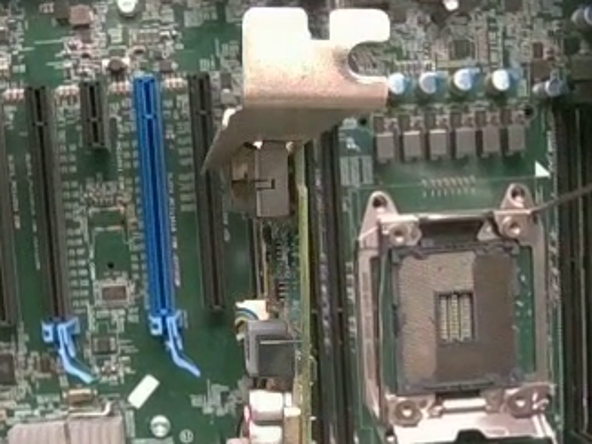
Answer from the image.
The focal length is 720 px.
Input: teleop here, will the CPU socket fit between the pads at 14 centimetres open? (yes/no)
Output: yes
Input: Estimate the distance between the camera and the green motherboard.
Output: roughly 27.4 centimetres
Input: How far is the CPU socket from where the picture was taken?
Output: roughly 28.5 centimetres
